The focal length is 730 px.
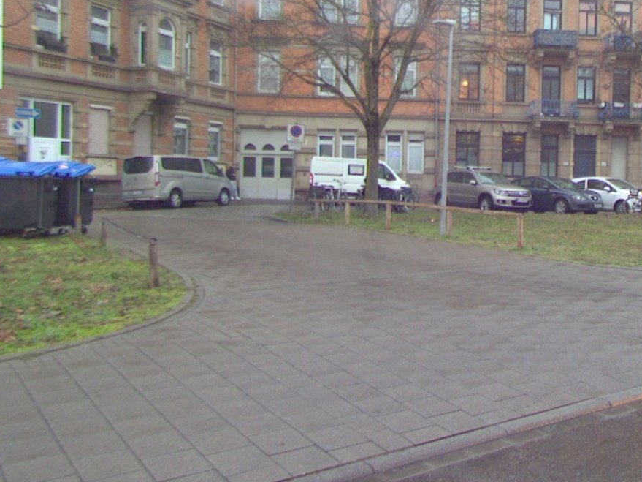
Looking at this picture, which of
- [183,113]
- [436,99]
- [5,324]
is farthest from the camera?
[436,99]

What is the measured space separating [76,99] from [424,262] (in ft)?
71.2

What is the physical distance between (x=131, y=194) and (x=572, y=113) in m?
21.8

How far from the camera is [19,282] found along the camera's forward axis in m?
9.39

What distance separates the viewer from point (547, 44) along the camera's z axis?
35538mm

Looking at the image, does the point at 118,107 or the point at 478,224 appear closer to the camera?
the point at 478,224

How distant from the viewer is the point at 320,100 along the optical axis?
37448mm

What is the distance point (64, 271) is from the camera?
34.3 ft

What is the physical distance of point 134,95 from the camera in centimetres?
3135

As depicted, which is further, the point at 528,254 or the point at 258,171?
the point at 258,171

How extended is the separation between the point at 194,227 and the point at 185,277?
8657mm

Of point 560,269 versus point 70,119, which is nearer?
point 560,269

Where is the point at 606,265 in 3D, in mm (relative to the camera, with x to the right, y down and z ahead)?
(4466, 387, 10876)

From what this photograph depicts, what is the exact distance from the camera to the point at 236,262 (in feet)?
38.3

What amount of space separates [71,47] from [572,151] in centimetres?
2416

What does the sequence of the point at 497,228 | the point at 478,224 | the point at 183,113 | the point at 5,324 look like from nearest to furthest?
the point at 5,324, the point at 497,228, the point at 478,224, the point at 183,113

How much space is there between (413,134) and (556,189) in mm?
13697

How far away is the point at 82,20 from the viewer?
29265 mm

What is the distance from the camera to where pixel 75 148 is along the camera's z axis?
96.8 feet

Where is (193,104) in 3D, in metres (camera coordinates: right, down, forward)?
(-5.84, -6.18, 35.05)

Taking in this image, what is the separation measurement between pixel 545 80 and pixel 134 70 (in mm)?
23022

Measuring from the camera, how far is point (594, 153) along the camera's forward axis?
37093mm

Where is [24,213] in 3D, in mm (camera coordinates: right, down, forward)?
(-5544, -539, 14957)
